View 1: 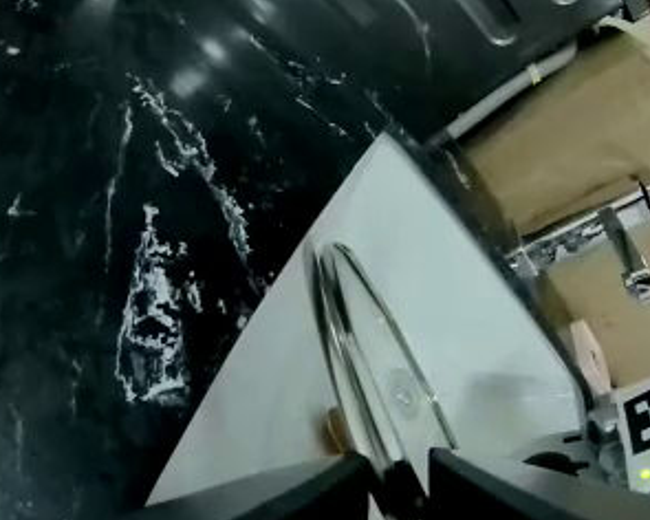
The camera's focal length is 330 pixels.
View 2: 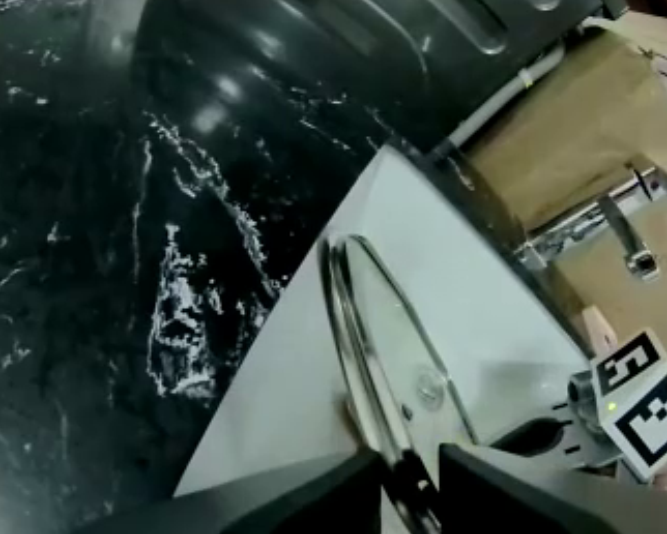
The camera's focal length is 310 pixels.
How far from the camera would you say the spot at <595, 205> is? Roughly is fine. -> 10 inches
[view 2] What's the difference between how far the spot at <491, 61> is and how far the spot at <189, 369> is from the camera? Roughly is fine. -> 11 inches
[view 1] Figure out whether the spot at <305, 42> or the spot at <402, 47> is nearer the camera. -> The spot at <305, 42>
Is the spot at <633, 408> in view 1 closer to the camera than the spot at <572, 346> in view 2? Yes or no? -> Yes
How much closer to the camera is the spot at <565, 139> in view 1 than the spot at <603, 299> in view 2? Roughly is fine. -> 2 inches
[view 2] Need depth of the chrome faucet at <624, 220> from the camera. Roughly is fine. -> 9 inches
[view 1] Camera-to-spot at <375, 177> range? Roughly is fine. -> 12 inches
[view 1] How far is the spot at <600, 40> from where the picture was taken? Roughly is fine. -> 13 inches
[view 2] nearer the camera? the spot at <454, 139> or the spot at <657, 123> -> The spot at <657, 123>
